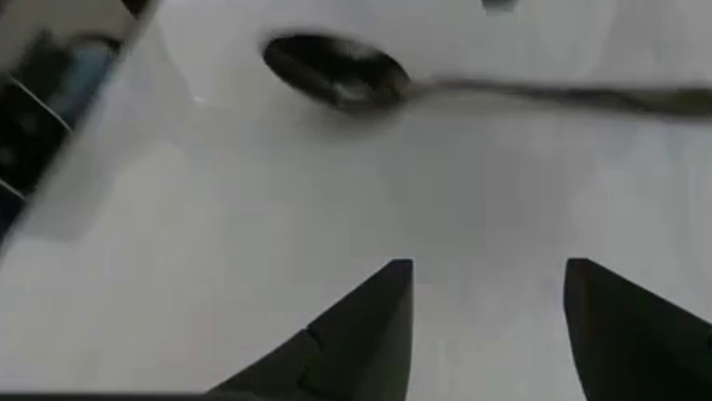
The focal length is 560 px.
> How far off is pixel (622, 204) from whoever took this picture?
200 millimetres
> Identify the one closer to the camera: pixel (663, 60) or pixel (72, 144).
pixel (663, 60)
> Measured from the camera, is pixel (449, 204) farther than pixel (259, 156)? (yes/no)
no
